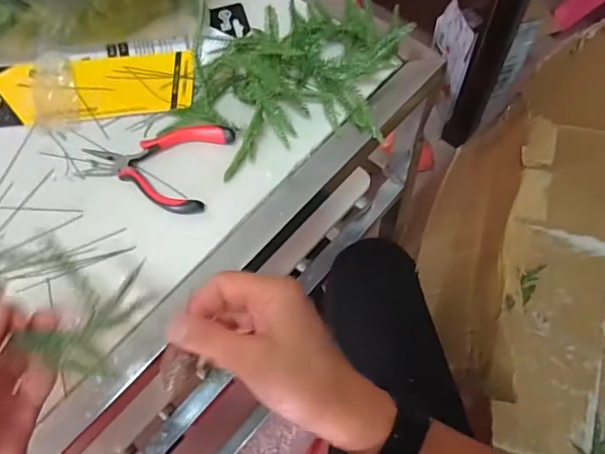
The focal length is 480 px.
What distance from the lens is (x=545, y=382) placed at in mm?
1038

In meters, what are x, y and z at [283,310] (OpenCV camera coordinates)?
(-0.011, 0.049, 0.280)

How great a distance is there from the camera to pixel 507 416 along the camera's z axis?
1026mm

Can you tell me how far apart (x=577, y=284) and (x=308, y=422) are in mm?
1057

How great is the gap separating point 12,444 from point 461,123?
3.666ft

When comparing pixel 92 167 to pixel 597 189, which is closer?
pixel 92 167

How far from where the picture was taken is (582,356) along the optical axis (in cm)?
105.4

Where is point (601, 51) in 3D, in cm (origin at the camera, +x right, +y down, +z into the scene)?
(58.5, -34.2, 92.1)

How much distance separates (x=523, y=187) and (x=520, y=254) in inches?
4.18

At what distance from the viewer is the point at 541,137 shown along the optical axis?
0.728 meters

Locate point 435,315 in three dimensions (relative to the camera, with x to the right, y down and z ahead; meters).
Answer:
(0.214, 0.142, 0.765)

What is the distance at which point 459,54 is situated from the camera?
111.4 centimetres

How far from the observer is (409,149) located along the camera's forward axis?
578 mm

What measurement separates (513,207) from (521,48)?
605mm

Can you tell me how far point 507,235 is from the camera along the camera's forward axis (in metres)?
0.700

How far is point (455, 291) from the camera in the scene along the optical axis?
74.4 centimetres

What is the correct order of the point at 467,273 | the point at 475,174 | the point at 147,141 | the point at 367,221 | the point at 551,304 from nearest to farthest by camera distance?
the point at 147,141, the point at 367,221, the point at 467,273, the point at 475,174, the point at 551,304

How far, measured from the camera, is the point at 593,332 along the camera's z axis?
106.1cm

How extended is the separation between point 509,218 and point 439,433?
507mm

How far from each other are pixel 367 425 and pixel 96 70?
424 mm

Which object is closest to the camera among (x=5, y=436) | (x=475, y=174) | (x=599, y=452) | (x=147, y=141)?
(x=5, y=436)

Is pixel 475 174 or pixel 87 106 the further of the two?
pixel 475 174

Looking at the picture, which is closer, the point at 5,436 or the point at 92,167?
the point at 5,436
